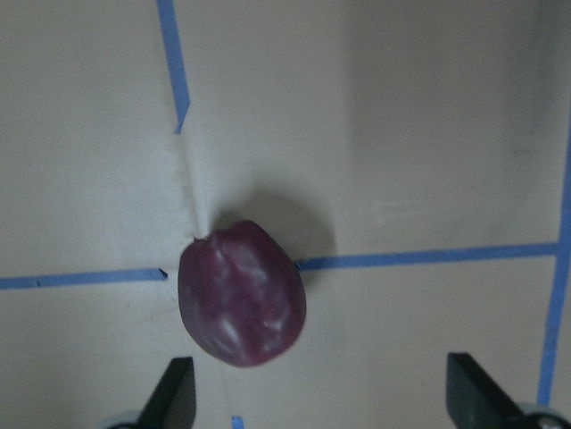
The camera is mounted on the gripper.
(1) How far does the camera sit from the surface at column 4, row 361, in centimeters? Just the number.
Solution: 34.1
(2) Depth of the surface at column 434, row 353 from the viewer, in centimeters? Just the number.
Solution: 31.3
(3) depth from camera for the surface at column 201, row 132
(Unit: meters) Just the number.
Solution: 0.268
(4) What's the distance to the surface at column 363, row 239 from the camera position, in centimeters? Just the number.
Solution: 28.6
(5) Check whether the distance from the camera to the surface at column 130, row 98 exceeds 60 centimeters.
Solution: no
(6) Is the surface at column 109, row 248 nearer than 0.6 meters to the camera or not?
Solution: yes
